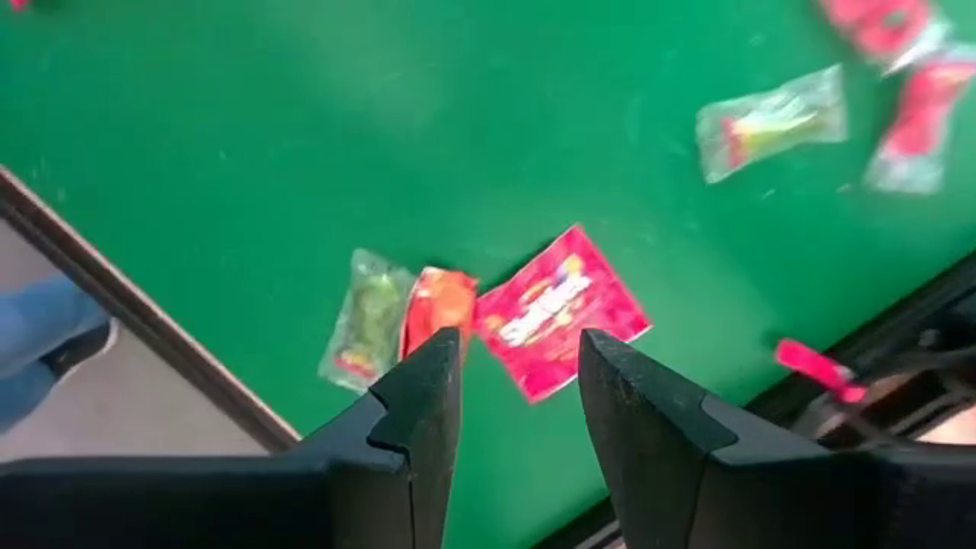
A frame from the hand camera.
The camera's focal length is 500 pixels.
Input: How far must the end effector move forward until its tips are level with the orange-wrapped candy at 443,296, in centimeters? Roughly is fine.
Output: 15 centimeters along the approach axis.
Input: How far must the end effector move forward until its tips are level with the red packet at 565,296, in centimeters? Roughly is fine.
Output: 16 centimeters along the approach axis.
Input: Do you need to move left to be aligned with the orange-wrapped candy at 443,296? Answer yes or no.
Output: Yes
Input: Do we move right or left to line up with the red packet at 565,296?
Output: Right, no doubt.
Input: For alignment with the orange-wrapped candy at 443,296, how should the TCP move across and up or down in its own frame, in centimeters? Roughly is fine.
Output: The gripper should go 3 centimeters left and 5 centimeters down.
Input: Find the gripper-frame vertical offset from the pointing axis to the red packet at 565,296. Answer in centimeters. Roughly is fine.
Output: The gripper's vertical error to the red packet at 565,296, expressed in its own frame, is 6 centimeters down.
